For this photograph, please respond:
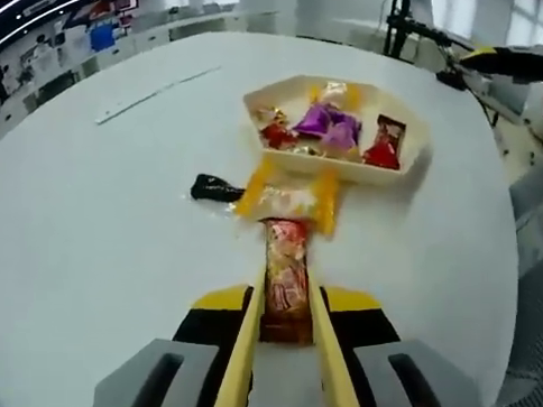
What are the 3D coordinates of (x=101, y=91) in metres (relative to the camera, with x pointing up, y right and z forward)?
(0.276, -0.445, 0.443)

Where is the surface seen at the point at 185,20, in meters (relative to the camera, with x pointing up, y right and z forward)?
(2.367, -1.177, 2.282)

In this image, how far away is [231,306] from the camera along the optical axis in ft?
0.286

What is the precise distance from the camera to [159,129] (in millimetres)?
279

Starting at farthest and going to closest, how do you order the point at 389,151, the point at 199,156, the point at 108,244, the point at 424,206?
the point at 199,156
the point at 389,151
the point at 424,206
the point at 108,244

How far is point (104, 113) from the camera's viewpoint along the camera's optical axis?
334mm

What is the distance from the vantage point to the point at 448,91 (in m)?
0.413

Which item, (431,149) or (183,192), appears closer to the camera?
(183,192)

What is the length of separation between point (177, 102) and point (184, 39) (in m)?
0.803

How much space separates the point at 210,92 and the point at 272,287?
1.101 ft

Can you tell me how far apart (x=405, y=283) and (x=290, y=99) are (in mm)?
263

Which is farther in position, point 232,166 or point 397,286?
point 232,166

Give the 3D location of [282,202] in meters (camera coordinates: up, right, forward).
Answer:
(0.001, 0.008, 0.168)

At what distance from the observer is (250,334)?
0.234 ft

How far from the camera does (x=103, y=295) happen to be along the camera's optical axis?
0.134 meters

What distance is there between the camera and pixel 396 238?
16.6 centimetres

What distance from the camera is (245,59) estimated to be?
1.613 ft

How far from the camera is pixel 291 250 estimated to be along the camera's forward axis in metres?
0.151

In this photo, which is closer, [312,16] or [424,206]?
[424,206]

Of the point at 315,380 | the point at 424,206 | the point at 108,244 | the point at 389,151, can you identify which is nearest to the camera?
the point at 315,380

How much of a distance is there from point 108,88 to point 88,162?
0.366 meters

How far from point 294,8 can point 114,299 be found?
15.655 ft

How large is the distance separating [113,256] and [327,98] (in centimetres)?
29.1
